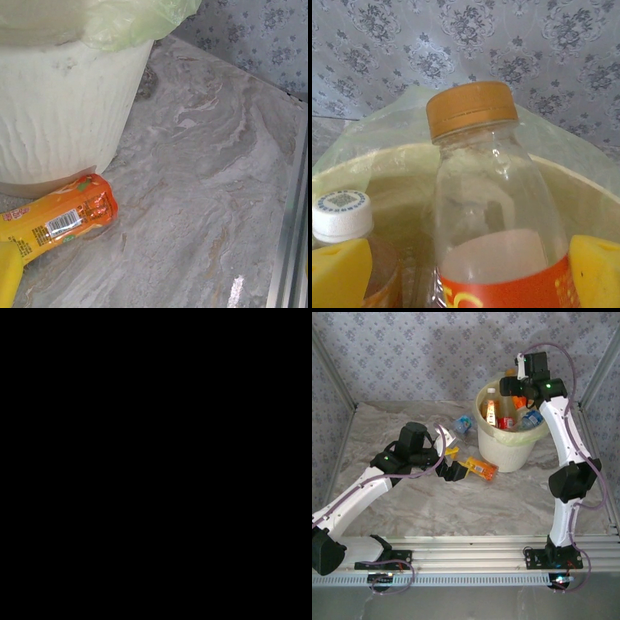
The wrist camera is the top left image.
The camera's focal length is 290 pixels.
1. please estimate depth for the spot at [67, 94]
I need it in inches. Say it as you would aloud.
Nine inches.
2. Quick one: depth of the orange-labelled bottle located at [61, 220] in inches? Say it as you would aloud.
Twelve inches.
3. 7.5 inches: is the spot at [146, 290] farther than that from the camera?
Yep.
4. distance from camera to the spot at [72, 47] in inches? Say it as you would aloud.
Seven inches.
5. From the camera's point of view, is the spot at [219, 177] more than 10 inches away?
Yep.
